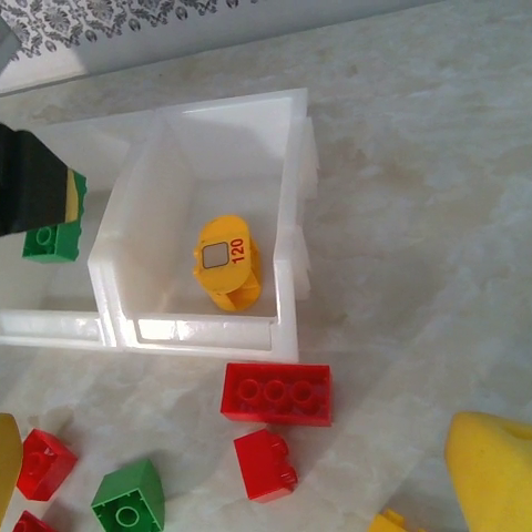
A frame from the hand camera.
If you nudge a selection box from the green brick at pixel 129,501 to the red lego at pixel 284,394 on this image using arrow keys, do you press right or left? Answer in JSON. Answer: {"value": "right"}
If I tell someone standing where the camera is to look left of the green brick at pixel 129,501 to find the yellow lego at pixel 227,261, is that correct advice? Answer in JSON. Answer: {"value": "no"}
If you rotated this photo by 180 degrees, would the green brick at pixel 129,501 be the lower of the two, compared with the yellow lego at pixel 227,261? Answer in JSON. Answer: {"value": "no"}
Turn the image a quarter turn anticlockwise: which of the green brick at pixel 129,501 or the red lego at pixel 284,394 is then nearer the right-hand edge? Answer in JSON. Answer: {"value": "the green brick"}
